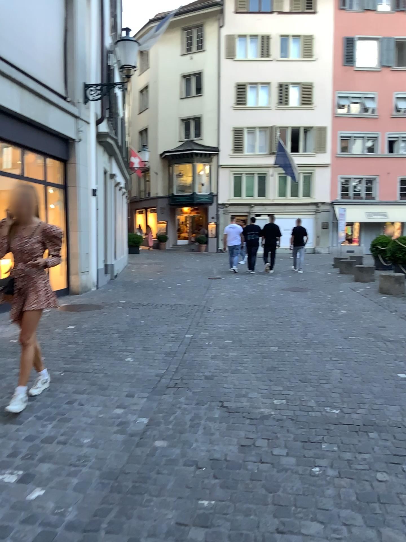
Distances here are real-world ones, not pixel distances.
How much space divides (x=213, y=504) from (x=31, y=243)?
2.30 meters

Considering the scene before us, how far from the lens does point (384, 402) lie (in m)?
3.42

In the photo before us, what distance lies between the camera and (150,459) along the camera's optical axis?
263cm

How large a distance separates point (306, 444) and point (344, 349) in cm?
224

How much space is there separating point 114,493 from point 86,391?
1.49 meters

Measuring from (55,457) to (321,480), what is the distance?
1525 millimetres

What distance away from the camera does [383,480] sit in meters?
2.36

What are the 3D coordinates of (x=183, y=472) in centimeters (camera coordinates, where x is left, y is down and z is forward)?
(10, 115, 249)

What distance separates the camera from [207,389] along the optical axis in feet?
12.3

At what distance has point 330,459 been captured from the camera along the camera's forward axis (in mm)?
2580

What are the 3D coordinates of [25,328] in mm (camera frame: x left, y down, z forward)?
(1353, 483, 3432)

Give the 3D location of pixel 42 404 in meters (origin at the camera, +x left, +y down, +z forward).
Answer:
(1.22, 1.06, 3.41)

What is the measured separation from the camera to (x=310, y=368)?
4242 mm

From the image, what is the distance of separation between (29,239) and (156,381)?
162cm

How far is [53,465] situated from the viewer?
2557 mm

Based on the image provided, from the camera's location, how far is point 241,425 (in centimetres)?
306

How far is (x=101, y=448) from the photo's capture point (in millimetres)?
2756
